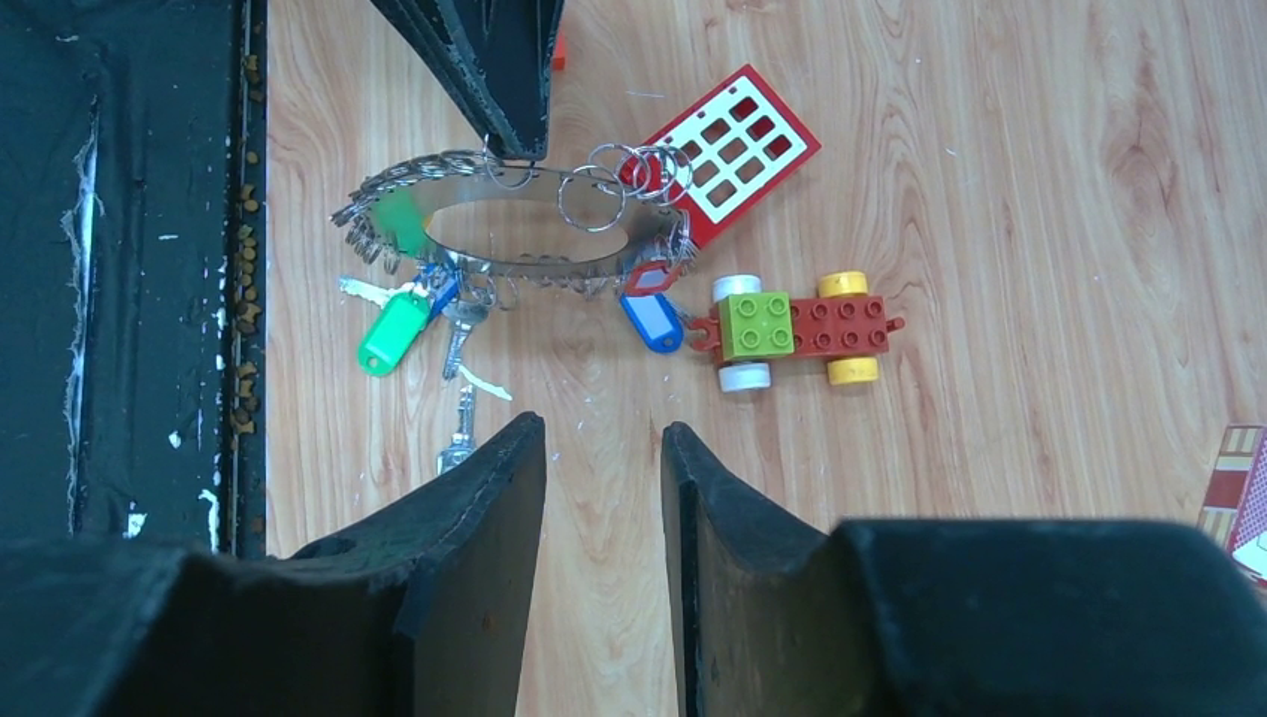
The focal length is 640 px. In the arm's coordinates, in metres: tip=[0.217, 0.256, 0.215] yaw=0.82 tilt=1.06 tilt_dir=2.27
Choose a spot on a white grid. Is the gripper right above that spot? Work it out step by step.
White grid: at (688, 133)
Spot straight below the gripper: (546, 451)
Gap right in the image ≈ 0.071 m
Gap up in the image ≈ 0.169 m
Image right, in the arm's axes = (cos(yaw), sin(yaw)) = (cos(0.82), sin(0.82)) = (0.682, 0.731)
Image up, in the arm's axes = (-sin(yaw), cos(yaw)) = (-0.731, 0.682)
Move = gap right * image right + gap up * image up = 0.071 * (0.682, 0.731) + 0.169 * (-0.731, 0.682) = (-0.075, 0.167) m
Goal = tip + move = (0.217, 0.256) + (-0.075, 0.167) = (0.142, 0.423) m
Length of the move = sqrt((-0.075)^2 + 0.167^2) = 0.183 m
Lined up (within 0.02 m)? 0.183 >= 0.02, so no
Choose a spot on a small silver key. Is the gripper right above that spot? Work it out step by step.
Small silver key: at (463, 312)
Spot straight below the gripper: (546, 451)
Gap right in the image ≈ -0.046 m
Gap up in the image ≈ 0.074 m
Image right, in the arm's axes = (cos(yaw), sin(yaw)) = (cos(0.82), sin(0.82)) = (0.682, 0.731)
Image up, in the arm's axes = (-sin(yaw), cos(yaw)) = (-0.731, 0.682)
Move = gap right * image right + gap up * image up = -0.046 * (0.682, 0.731) + 0.074 * (-0.731, 0.682) = (-0.085, 0.017) m
Goal = tip + move = (0.217, 0.256) + (-0.085, 0.017) = (0.132, 0.273) m
Length of the move = sqrt((-0.085)^2 + 0.017^2) = 0.087 m
Lined up (within 0.02 m)? 0.087 >= 0.02, so no
